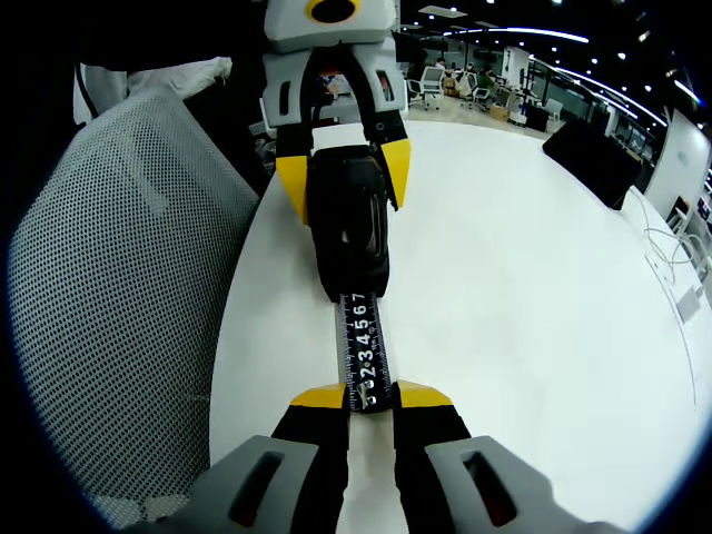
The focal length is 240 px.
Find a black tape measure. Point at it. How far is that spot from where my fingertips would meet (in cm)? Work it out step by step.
Where the fingertips would meet: at (371, 381), depth ≈ 12.5 cm
Black tape measure: at (367, 362), depth ≈ 12.4 cm
Ahead = object depth - fingertip depth = 12.4 - 12.5 = -0.1 cm
Right of the fingertips ≈ -0.2 cm
Down from the fingertips ≈ -1.3 cm
Total distance = sqrt(ahead^2 + right^2 + down^2) = sqrt((-0.1)^2 + (-0.2)^2 + (-1.3)^2) = 1.3 cm
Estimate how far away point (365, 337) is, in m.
0.133
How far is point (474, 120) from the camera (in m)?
2.847
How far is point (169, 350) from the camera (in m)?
0.123
